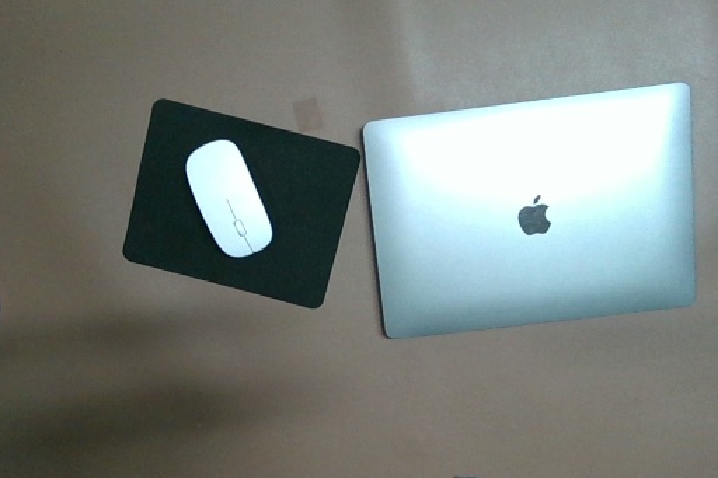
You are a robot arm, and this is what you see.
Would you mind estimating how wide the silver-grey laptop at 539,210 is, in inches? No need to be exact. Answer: 8 in
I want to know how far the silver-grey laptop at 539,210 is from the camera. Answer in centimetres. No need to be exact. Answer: 51 cm
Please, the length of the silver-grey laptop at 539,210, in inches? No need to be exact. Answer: 12 in
